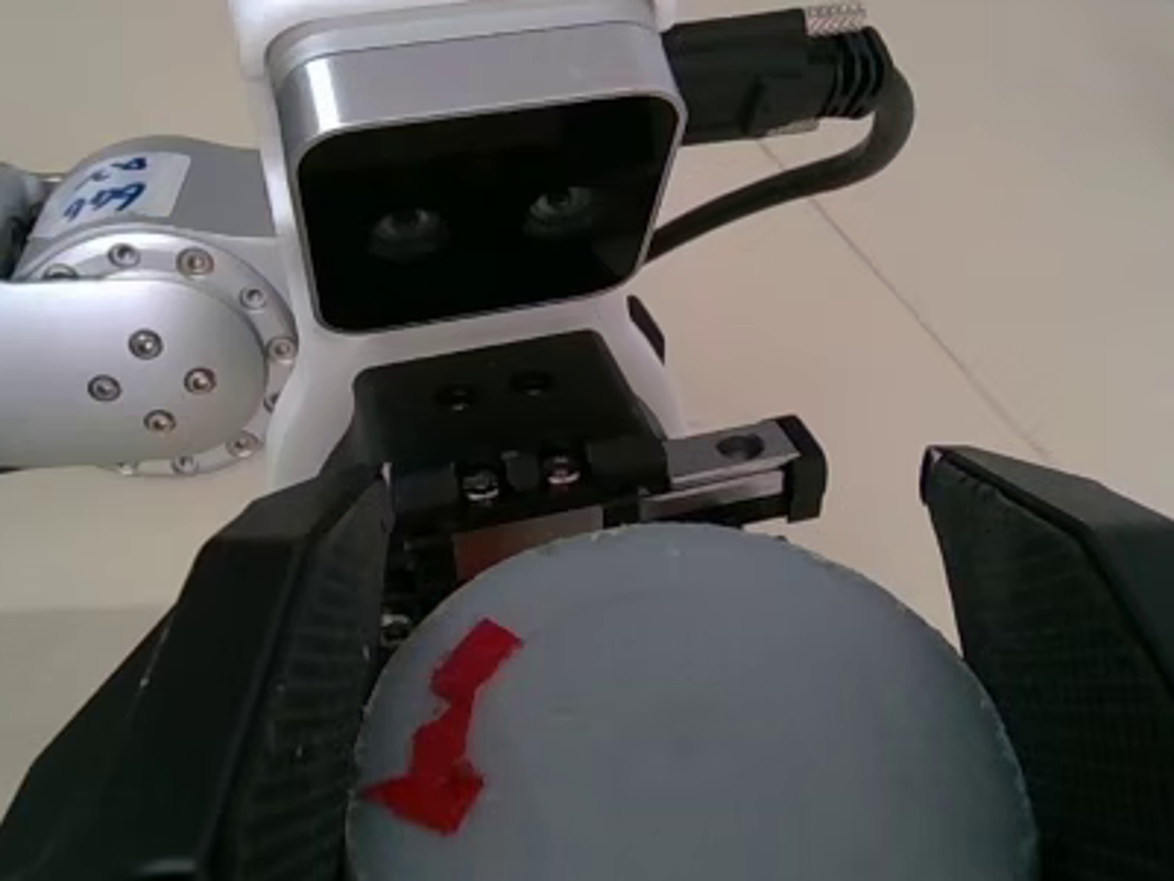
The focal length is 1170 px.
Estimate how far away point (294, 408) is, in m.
0.17
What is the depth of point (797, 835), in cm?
7.5
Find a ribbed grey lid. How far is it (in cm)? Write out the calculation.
Location: (680, 818)
Endpoints: (352, 809), (1029, 809)
Size in pixels = 1029 - 352 = 677 px
Real size ≈ 4.5 cm
Depth = focal length · real size / size in pixels = 1170 · 4.5 / 677 = 7.8 cm
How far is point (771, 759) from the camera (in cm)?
7.9
